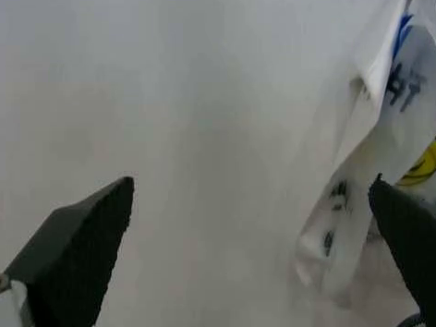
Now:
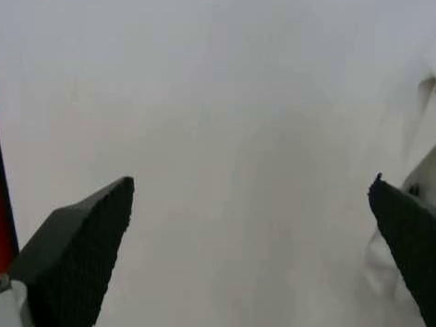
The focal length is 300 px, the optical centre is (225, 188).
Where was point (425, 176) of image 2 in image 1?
[351, 174]
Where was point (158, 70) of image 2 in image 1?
[82, 43]
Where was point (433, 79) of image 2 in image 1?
[360, 80]
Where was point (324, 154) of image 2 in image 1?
[258, 146]
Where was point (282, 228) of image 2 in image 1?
[215, 220]
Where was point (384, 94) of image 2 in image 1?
[317, 90]
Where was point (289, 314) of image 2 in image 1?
[222, 306]
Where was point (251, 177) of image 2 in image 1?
[184, 166]
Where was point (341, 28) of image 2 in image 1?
[276, 18]
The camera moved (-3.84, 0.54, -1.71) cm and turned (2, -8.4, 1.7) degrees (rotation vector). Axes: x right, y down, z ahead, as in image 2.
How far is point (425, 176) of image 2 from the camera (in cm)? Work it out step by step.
Same point in image 1: (351, 174)
Lens distortion: small
Without the rotation = (351, 174) rotated by (-2, 8.4, -1.7) degrees = (406, 179)
Disparity in x = 406 - 425 = -19 px
Pixels from centre = 406 - 225 = 181 px
Depth = (focal length · move right - pixels from centre · move ahead) / disparity = (300 · (-3.84) - 181 · (-1.71)) / (-19) = (-1152 - (-309.51)) / (-19) = -842.49 / (-19) = 44.3 cm
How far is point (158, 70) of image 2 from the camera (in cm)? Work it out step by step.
Same point in image 1: (82, 43)
Lens distortion: small, but non-square pixels can throw off triangulation
Depth ≈ 47.4 cm
